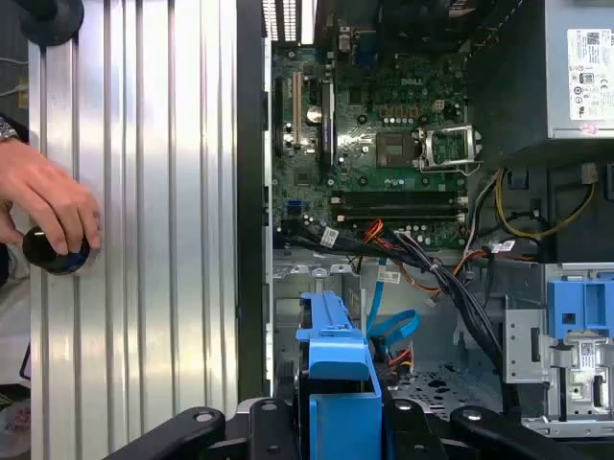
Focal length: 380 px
If you stretched a string from the surface at (582, 430) straight to the board at (384, 144), how long would it be?
335 millimetres
If you stretched a string from the case at (251, 192) straight to the surface at (477, 238), how long would it be?
304 millimetres
If you stretched a string from the surface at (345, 422) straight to the surface at (467, 399), how long would it be?
326 millimetres
If you stretched a string from the surface at (419, 77) straight to the surface at (388, 18), how long would it be?
102 millimetres
distance from camera to the surface at (388, 18)?
379 millimetres
The case at (251, 192) — depth?
296 millimetres
Which has the larger distance to the camera, the surface at (582, 430) or the board at (384, 144)?
the board at (384, 144)
